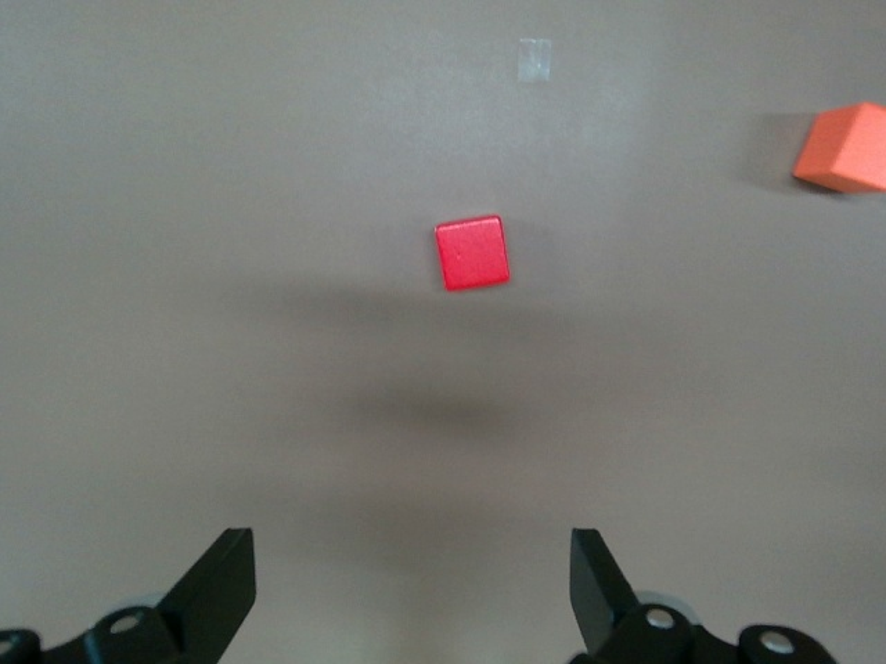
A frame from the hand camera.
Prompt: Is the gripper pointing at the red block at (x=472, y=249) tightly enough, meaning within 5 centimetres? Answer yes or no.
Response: no

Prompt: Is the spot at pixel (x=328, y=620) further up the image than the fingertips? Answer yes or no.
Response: no

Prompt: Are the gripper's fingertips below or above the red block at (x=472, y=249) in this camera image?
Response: below

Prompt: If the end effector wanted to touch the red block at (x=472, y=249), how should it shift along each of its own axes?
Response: 2.9 centimetres to the right, 10.6 centimetres up, 24.1 centimetres forward

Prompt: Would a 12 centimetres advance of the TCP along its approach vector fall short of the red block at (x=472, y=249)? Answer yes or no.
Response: yes

